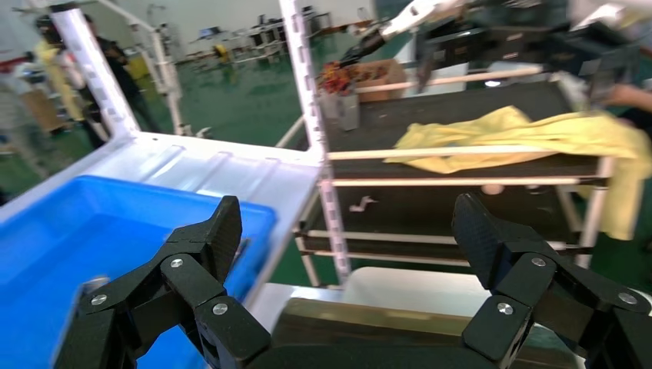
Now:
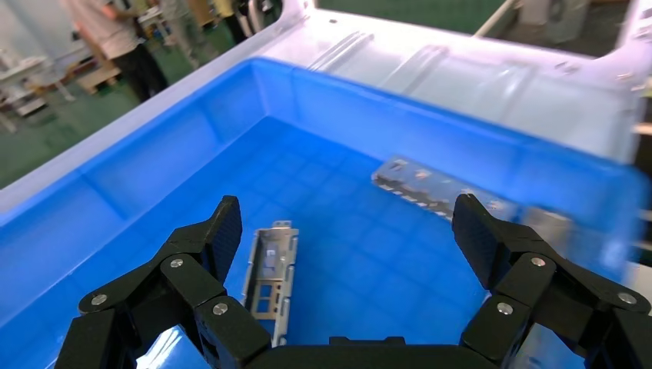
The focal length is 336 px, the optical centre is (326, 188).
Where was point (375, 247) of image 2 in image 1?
hidden
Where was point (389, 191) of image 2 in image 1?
hidden
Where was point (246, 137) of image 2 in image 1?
[79, 231]
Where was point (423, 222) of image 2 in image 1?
hidden
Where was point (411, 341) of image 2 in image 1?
hidden
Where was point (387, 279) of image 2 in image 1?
hidden
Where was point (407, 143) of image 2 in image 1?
[185, 216]
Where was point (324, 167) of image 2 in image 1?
[136, 240]
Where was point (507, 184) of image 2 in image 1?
hidden
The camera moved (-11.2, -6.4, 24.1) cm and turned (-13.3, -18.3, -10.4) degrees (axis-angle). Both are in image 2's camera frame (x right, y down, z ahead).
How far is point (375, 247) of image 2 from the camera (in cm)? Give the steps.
Same point in image 1: hidden, so can't triangulate
Estimated depth ≈ 27.1 cm
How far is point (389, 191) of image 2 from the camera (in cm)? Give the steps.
Same point in image 1: hidden, so can't triangulate
Estimated depth ≈ 30.5 cm
